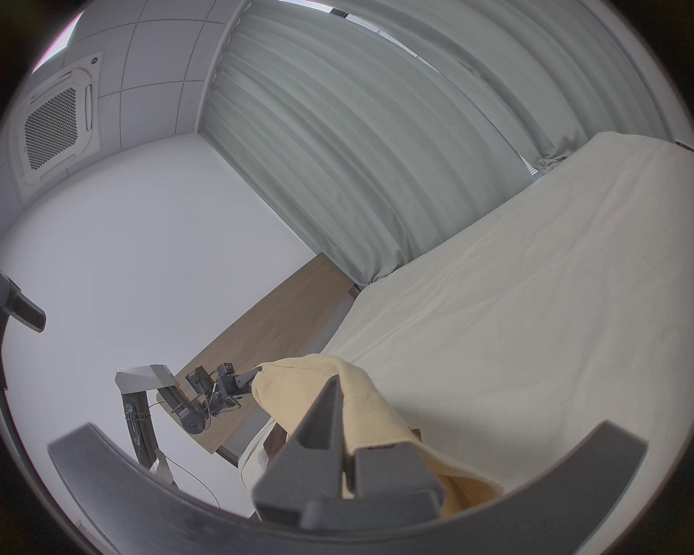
In camera coordinates, the surface at (x=331, y=220) has a depth of 54.9 inches.
The depth at the surface at (x=380, y=239) is 51.0 inches.
The surface at (x=331, y=220) and the surface at (x=380, y=239) sit about 15.7 inches from each other.
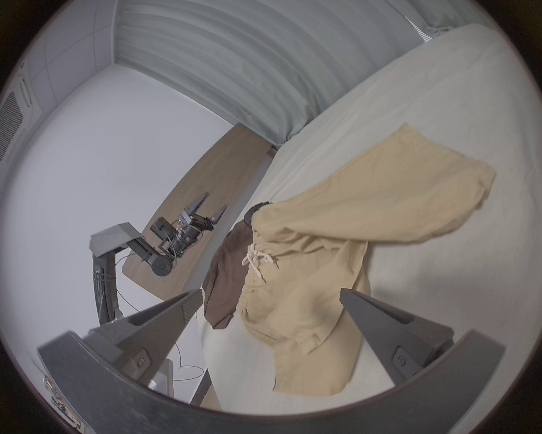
In camera coordinates, the surface at (x=145, y=153) has a depth of 33.1 inches.
The depth at the surface at (x=326, y=268) is 6.5 inches.
The surface at (x=326, y=268) and the surface at (x=212, y=211) sit about 35.7 inches from each other.
